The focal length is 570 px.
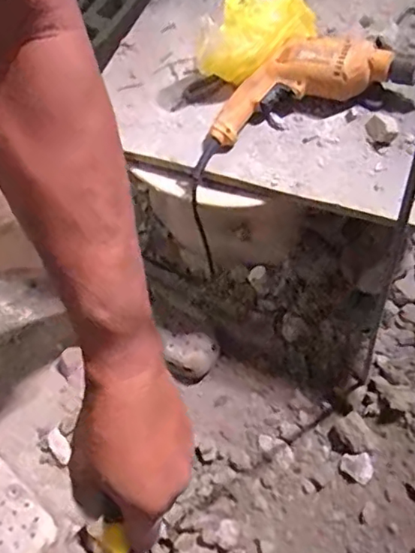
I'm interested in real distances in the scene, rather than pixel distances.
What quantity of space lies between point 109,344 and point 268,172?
47.9cm

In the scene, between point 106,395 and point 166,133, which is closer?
point 106,395

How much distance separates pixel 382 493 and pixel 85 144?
29.80 inches

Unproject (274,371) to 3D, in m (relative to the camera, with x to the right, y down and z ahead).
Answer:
(0.123, 0.171, 1.042)

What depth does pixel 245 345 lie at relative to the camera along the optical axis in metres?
1.076

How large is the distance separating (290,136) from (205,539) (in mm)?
616

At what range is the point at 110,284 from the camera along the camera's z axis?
14.42 inches

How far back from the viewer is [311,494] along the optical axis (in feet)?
3.017

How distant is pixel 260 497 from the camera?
0.937 metres

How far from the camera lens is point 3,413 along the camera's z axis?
108.5 cm

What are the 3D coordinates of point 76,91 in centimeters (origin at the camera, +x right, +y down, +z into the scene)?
(-7.7, -11.0, 34.1)

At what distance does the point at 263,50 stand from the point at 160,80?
7.10 inches

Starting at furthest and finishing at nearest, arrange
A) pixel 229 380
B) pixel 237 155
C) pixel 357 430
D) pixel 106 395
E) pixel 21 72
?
pixel 229 380, pixel 357 430, pixel 237 155, pixel 106 395, pixel 21 72

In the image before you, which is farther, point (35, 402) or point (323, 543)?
point (35, 402)

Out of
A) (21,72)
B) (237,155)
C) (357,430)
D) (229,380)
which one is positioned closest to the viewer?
(21,72)

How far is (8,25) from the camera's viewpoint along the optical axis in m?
0.325

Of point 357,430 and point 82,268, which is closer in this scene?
point 82,268

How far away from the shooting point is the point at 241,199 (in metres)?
0.797

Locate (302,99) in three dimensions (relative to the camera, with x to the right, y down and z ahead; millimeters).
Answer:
(138, -258, 806)

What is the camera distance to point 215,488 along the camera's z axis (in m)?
0.953

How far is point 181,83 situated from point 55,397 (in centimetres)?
60.1

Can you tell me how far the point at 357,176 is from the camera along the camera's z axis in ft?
2.492

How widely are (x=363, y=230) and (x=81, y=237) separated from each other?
0.743 metres
